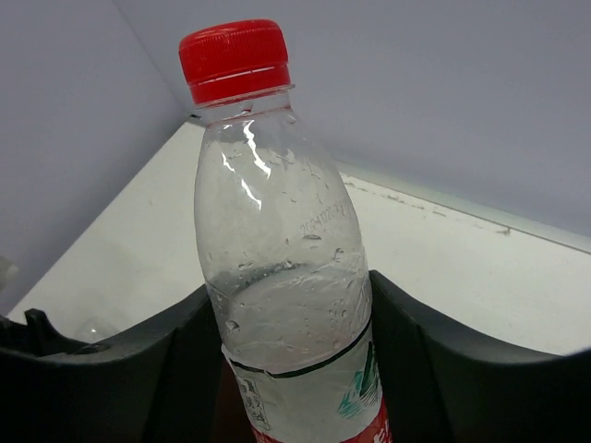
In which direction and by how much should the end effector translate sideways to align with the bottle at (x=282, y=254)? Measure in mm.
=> 4 mm to the left
